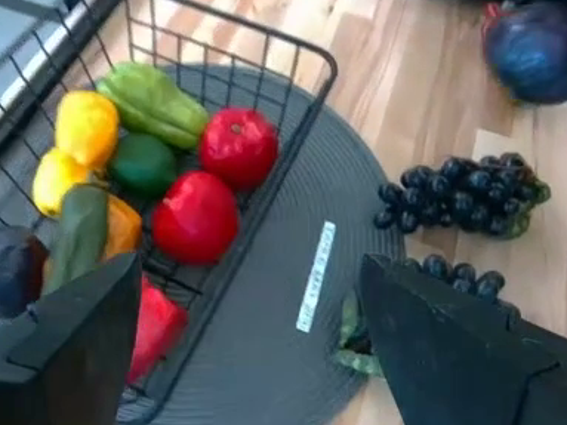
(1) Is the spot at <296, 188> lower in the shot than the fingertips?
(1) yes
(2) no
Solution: (2) no
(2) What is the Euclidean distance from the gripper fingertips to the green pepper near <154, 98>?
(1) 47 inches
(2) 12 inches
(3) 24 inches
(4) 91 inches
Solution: (2) 12 inches
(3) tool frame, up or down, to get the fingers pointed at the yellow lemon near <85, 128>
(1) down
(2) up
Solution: (1) down
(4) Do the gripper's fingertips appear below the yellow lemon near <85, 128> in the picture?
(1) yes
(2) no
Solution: (1) yes
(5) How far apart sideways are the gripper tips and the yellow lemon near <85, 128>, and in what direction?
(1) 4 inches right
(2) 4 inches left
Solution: (2) 4 inches left
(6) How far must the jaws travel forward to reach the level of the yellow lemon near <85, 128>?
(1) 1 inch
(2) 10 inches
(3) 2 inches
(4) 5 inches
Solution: (2) 10 inches
